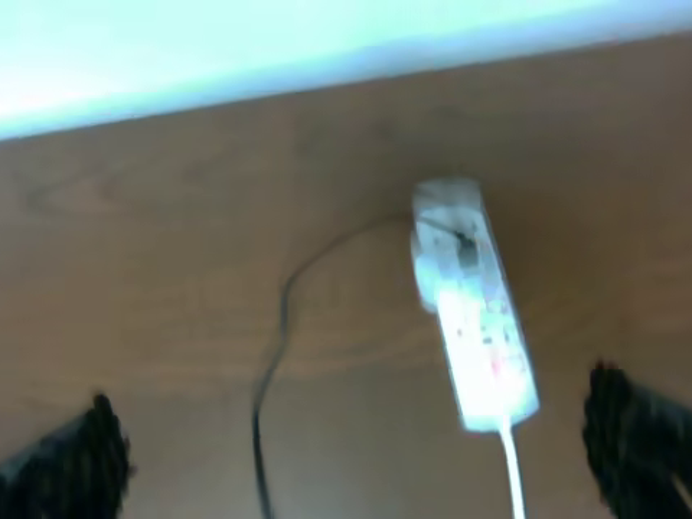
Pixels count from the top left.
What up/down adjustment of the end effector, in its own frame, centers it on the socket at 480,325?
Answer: Move 6.0 in down.
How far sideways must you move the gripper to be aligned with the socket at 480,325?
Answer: My estimate is 4.8 in to the right.
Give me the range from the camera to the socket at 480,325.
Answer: The depth is 16.0 in.
